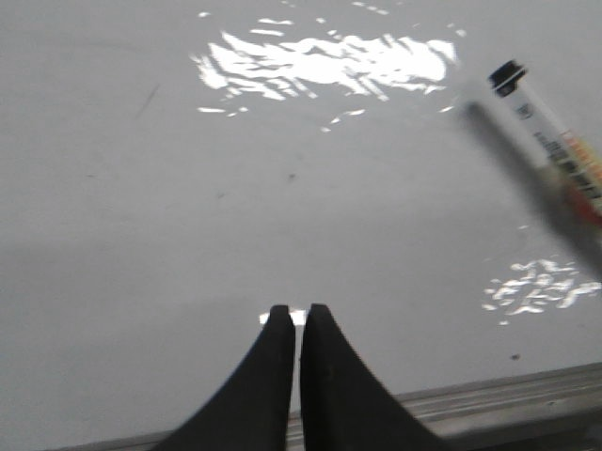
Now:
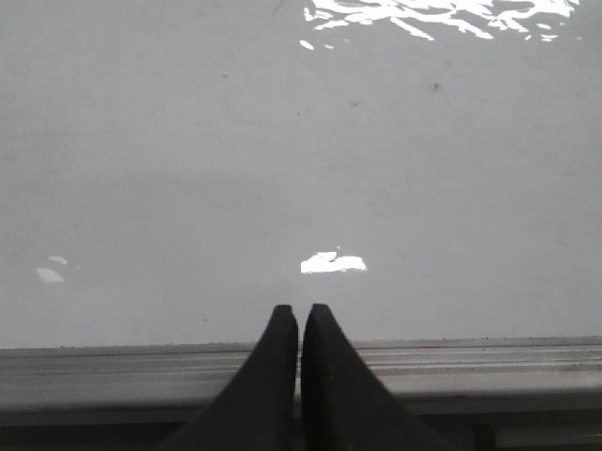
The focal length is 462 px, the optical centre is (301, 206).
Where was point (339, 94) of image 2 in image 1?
[205, 187]
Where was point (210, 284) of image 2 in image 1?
[81, 384]
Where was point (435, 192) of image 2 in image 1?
[299, 269]
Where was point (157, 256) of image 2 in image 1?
[23, 361]
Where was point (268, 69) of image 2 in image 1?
[136, 167]
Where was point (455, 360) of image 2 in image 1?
hidden
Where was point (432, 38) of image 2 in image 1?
[284, 136]
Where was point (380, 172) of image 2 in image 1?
[248, 255]
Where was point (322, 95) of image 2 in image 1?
[189, 189]
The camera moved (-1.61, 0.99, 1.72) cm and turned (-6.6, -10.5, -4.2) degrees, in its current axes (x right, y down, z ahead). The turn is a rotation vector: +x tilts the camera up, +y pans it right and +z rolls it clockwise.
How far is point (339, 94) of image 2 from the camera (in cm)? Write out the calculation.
Match in image 1: (205, 187)
Lens distortion: small
With the camera's turn undone = (205, 187) rotated by (6.6, 10.5, 4.2) degrees = (294, 130)
Parallax in x = 294 - 339 = -45 px
Pixels from centre = 294 - 301 = -7 px
Depth = (focal length · move right - pixels from centre · move ahead) / parallax = (462 · (-1.61) - (-7) · 1.72) / (-45) = (-743.82 - (-12.04)) / (-45) = -731.78 / (-45) = 16.3 cm
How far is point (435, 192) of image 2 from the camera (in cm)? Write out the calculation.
Match in image 1: (299, 269)
Lens distortion: small
With the camera's turn undone = (299, 269) rotated by (6.6, 10.5, 4.2) degrees = (381, 219)
Parallax in x = 381 - 435 = -54 px
Pixels from centre = 381 - 301 = 80 px
Depth = (focal length · move right - pixels from centre · move ahead) / parallax = (462 · (-1.61) - 80 · 1.72) / (-54) = (-743.82 - 137.6) / (-54) = -881.42 / (-54) = 16.3 cm
